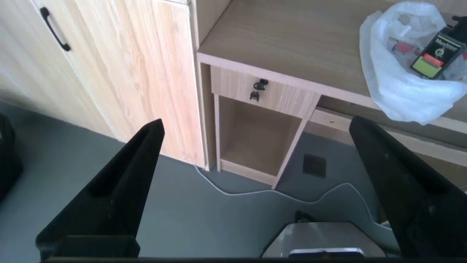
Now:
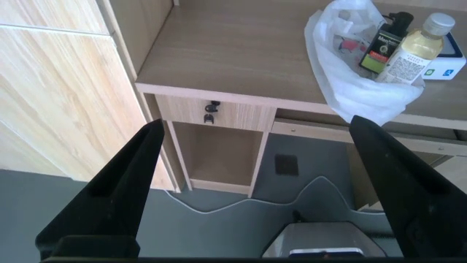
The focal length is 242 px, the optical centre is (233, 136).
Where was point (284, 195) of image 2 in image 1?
[308, 193]
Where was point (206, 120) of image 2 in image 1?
[251, 98]
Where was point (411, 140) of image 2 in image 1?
[453, 151]
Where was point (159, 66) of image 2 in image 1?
[219, 42]
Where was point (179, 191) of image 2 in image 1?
[208, 170]
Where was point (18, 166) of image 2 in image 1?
[76, 119]
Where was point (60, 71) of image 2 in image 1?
[136, 33]
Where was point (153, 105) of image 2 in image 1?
[206, 76]
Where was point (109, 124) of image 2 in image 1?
[164, 89]
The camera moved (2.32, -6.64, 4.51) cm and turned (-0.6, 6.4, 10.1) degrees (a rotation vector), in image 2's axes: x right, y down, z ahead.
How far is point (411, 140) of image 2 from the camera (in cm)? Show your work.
Same point in image 1: (453, 151)
Lens distortion: small
Without the rotation = (453, 151) rotated by (0.6, -6.4, -10.1) degrees = (407, 114)
Parallax in y = 114 - 140 = -26 px
Pixels from centre = 114 - 136 = -22 px
Depth = (focal length * move down - pixels from centre * move ahead) / parallax = (242 * (-6.64) - (-22) * 4.51) / (-26) = (-1606.88 - (-99.22)) / (-26) = -1507.66 / (-26) = 58.0 cm
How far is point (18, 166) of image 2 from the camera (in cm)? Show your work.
Same point in image 1: (76, 119)
Lens distortion: small
Without the rotation = (76, 119) rotated by (0.6, -6.4, -10.1) degrees = (34, 148)
Parallax in y = 148 - 166 = -18 px
Pixels from centre = 148 - 136 = 12 px
Depth = (focal length * move down - pixels from centre * move ahead) / parallax = (242 * (-6.64) - 12 * 4.51) / (-18) = (-1606.88 - 54.12) / (-18) = -1661 / (-18) = 92.3 cm
